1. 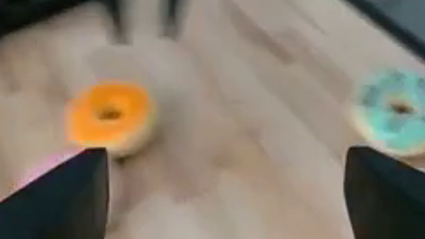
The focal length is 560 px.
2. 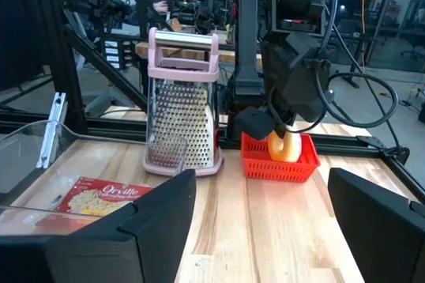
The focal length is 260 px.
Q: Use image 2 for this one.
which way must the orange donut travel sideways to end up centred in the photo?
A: left
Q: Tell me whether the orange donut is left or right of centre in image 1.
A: left
